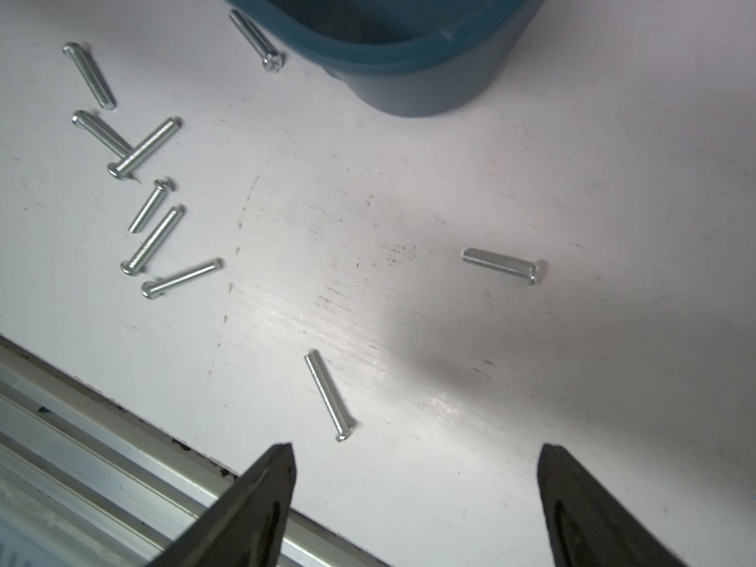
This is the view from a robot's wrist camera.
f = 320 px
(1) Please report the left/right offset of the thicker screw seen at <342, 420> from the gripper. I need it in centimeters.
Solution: 3.4 to the left
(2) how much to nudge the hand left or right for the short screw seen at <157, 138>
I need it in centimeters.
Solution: 13.2 to the left
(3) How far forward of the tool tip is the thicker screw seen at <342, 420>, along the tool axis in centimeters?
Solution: 5.2
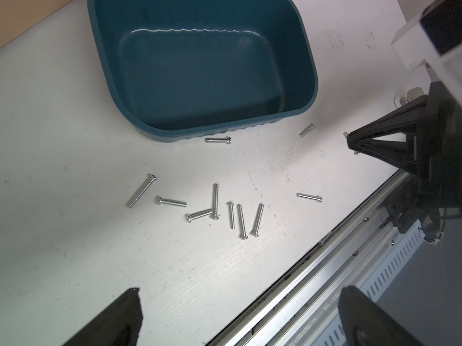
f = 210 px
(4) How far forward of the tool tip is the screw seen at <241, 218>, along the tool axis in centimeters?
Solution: 16.3
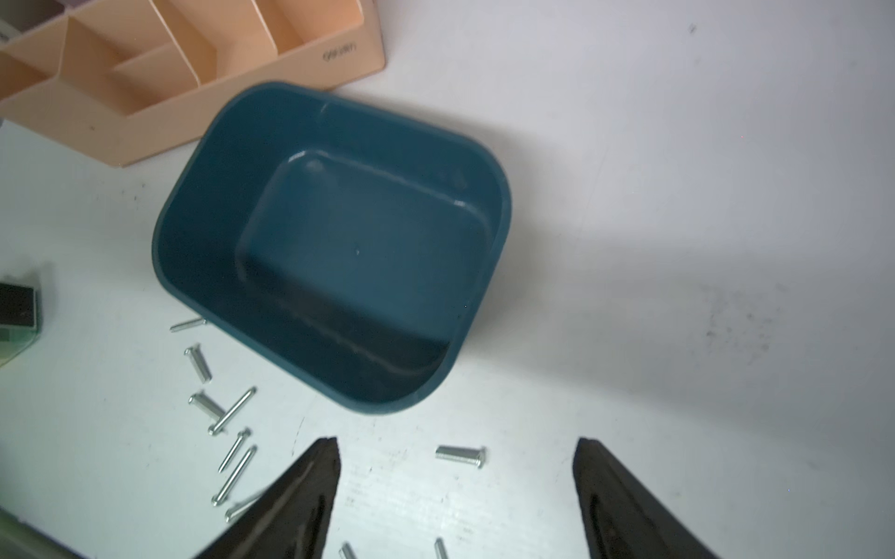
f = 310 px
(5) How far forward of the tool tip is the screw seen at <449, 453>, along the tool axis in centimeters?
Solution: 8.2
